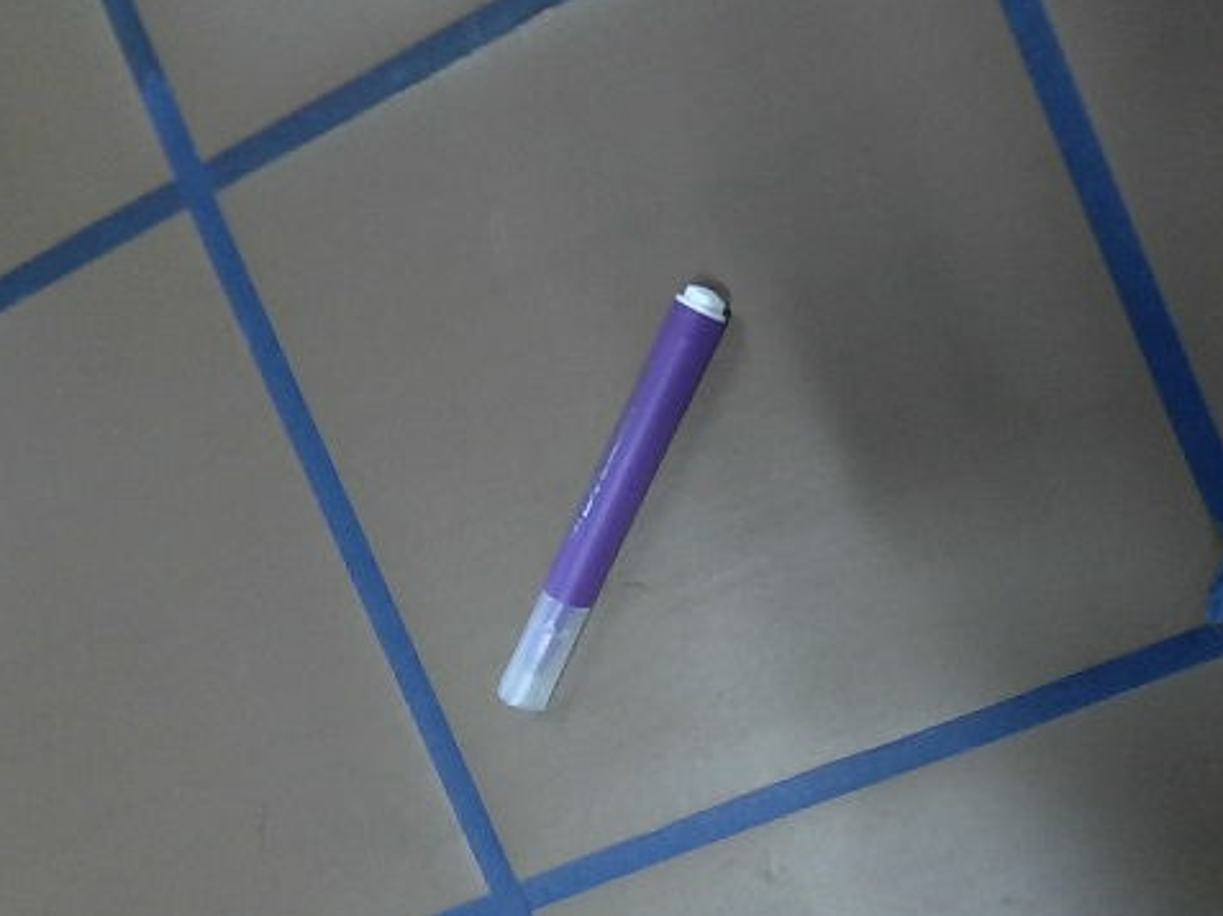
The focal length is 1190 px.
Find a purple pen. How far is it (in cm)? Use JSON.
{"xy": [688, 337], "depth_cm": 33.2}
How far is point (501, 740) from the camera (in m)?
0.366
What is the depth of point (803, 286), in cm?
33.2
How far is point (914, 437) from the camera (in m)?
0.332
